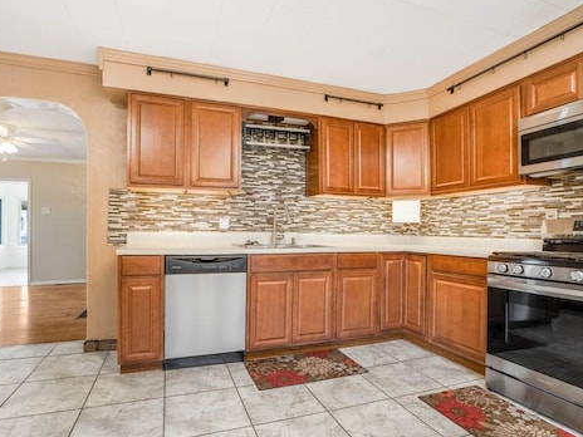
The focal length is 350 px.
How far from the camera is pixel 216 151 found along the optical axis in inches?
121

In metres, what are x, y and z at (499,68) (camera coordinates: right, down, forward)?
(1.67, -1.21, 2.86)

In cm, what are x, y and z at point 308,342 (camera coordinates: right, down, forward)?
(14, 108, 302)

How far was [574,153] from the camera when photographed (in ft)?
7.55

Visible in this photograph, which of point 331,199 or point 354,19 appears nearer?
point 354,19

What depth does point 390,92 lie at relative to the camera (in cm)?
363

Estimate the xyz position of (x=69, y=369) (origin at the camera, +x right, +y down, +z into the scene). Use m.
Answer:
(-1.70, 1.16, 2.60)

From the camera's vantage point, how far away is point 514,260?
228 cm

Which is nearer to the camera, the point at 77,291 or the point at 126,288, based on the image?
the point at 126,288

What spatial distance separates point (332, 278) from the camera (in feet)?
10.2

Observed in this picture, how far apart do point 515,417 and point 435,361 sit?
0.88m

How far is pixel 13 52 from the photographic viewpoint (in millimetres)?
2818

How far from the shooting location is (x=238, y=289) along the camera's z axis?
2.81m

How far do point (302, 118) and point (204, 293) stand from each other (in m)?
1.90

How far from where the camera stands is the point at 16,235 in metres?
8.86

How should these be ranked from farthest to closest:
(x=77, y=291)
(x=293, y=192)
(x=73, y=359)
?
(x=77, y=291), (x=293, y=192), (x=73, y=359)

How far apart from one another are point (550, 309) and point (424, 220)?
1.92 m

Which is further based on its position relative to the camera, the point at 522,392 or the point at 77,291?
the point at 77,291

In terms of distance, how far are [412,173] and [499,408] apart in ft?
7.19

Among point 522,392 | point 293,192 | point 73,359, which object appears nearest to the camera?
point 522,392

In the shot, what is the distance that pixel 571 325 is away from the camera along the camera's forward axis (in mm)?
1980

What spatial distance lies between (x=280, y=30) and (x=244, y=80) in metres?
0.74

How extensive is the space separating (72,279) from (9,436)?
5466mm
